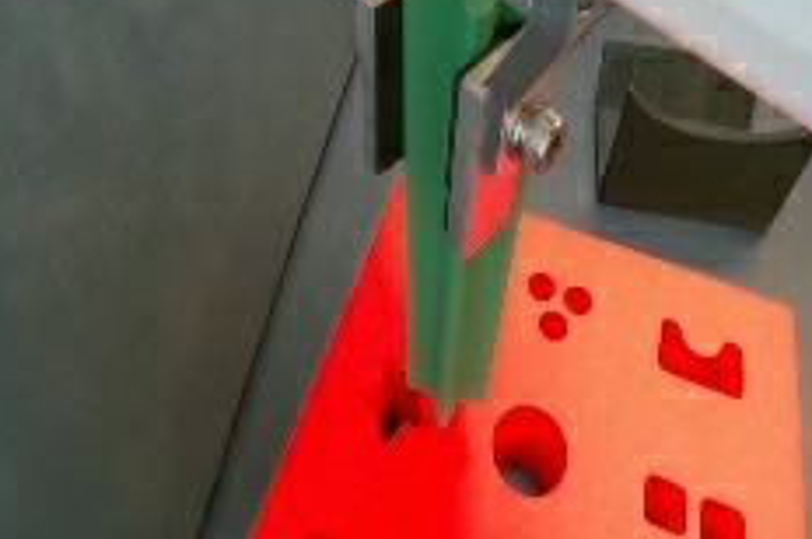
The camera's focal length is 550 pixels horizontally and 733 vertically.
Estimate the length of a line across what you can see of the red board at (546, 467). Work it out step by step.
Physical span: about 24.3 cm
Edge pixels: (281, 467), (799, 467)
Apparent span = 799 - 281 = 518 px
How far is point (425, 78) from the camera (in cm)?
12.9
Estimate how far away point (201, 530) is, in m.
0.291
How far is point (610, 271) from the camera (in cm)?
30.8
